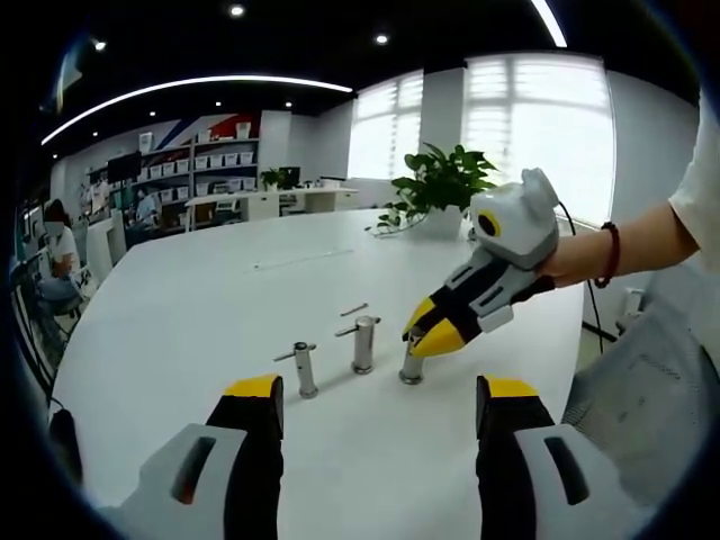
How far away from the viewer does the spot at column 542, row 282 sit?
About 7.9 inches.
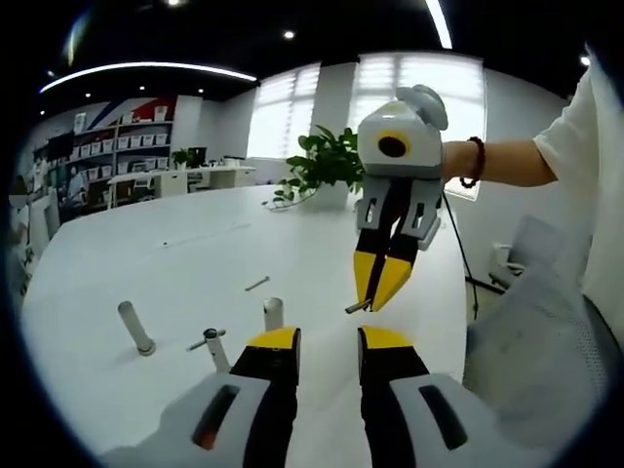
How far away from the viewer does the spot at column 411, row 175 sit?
About 6.7 inches.
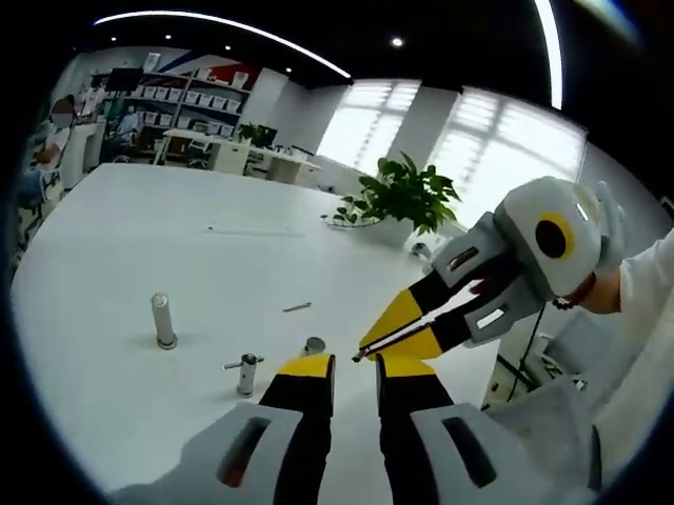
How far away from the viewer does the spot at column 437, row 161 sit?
About 97.5 inches.
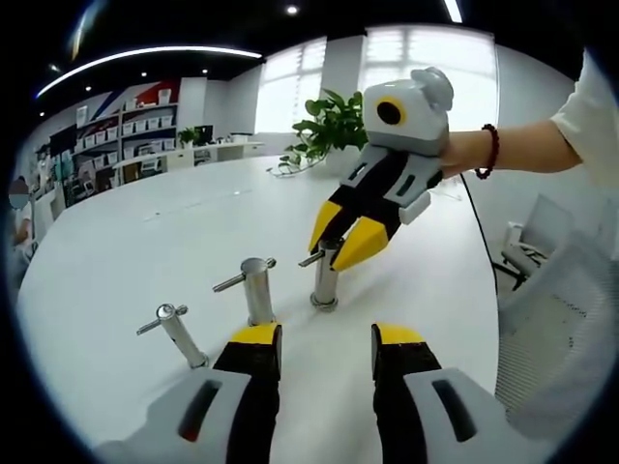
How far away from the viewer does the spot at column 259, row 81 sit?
About 132.8 inches.
